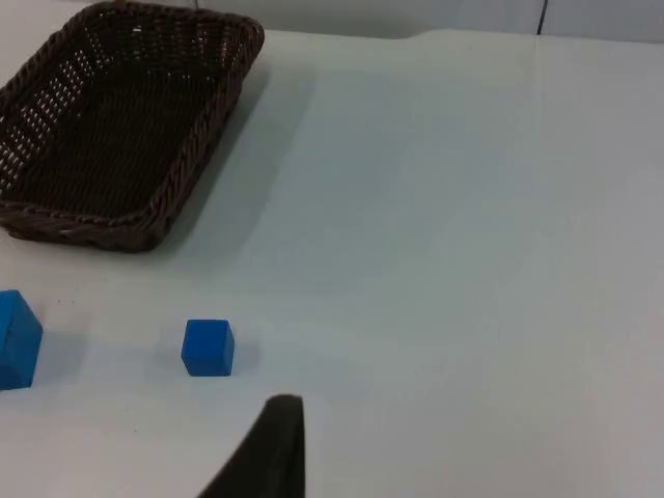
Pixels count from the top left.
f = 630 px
Input: So how far away from us is the spot at <184, 473> in this picture?
(a) 41.1 cm
(b) 58.5 cm
Output: (a) 41.1 cm
Input: What is the true 3D distance from the spot at <297, 277> to the spot at <140, 102>?
(a) 69.8 cm
(b) 17.2 cm
(c) 27.4 cm
(d) 43.8 cm
Output: (c) 27.4 cm
Input: which is nearer, the spot at <563, 321> or the spot at <140, 102>
(a) the spot at <563, 321>
(b) the spot at <140, 102>
Output: (a) the spot at <563, 321>
Input: I'd like the distance from the camera to the spot at <376, 214>.
(a) 19.3 cm
(b) 27.3 cm
(c) 54.7 cm
(d) 38.7 cm
Output: (c) 54.7 cm
